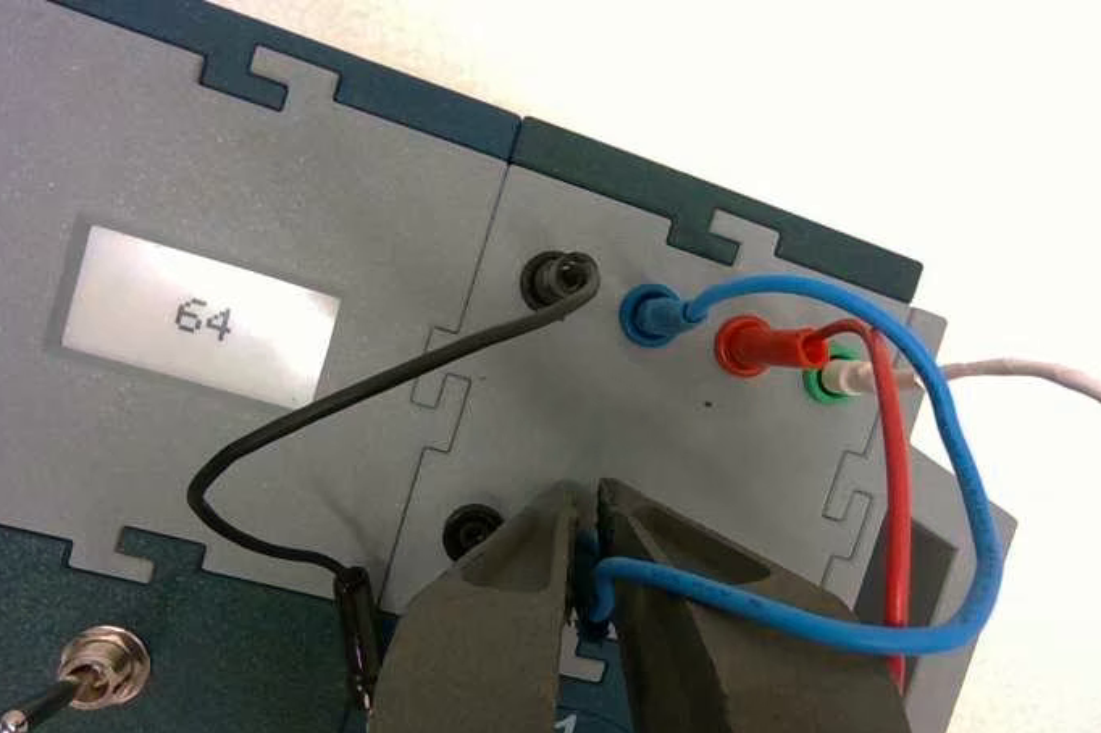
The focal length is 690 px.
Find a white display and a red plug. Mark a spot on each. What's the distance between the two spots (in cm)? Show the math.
White display: at (181, 315), depth ≈ 13.8 cm
Red plug: at (753, 346), depth ≈ 14.7 cm
Gap in the image plane ≈ 11.8 cm
Depth gap = 14.7 - 13.8 = 0.9 cm
Distance = √(gap in the image plane² + depth gap²) = √(11.8² + 0.9²) = 11.8 cm
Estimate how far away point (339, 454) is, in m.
0.145
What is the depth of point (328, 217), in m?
0.140
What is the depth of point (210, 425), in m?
0.141
